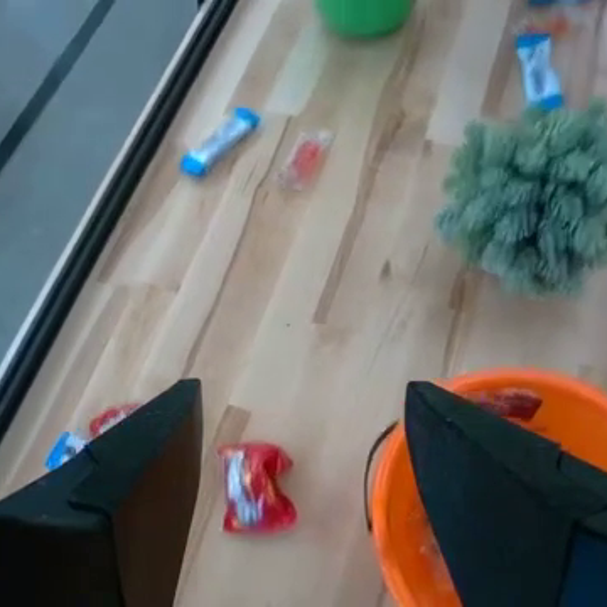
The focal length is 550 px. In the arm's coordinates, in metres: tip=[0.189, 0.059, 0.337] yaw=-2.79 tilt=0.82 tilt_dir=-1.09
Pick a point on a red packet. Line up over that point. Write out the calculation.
Red packet: pixel (255, 486)
Going straight down, the gripper lands at: (338, 533)
Gap right in the image ≈ -0.059 m
Gap up in the image ≈ 0.032 m
Image right, in the arm's axes = (cos(yaw), sin(yaw)) = (cos(-2.79), sin(-2.79)) = (-0.939, -0.344)
Image up, in the arm's axes = (-sin(yaw), cos(yaw)) = (0.344, -0.939)
Move = gap right × image right + gap up × image up = -0.059 × (-0.939, -0.344) + 0.032 × (0.344, -0.939) = (0.066, -0.010) m
Goal = tip + move = (0.189, 0.059) + (0.066, -0.010) = (0.255, 0.049) m
Distance to move = √(0.066² + (-0.010)²) = 0.067 m
Already lined up (within 0.02 m)? 0.067 ≥ 0.02, so no
